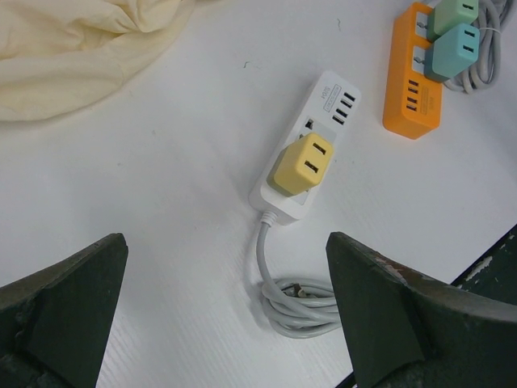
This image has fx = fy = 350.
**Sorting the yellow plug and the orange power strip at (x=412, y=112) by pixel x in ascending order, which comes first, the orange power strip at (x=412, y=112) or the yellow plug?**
the yellow plug

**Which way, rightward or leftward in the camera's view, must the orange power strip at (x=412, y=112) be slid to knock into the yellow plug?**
leftward

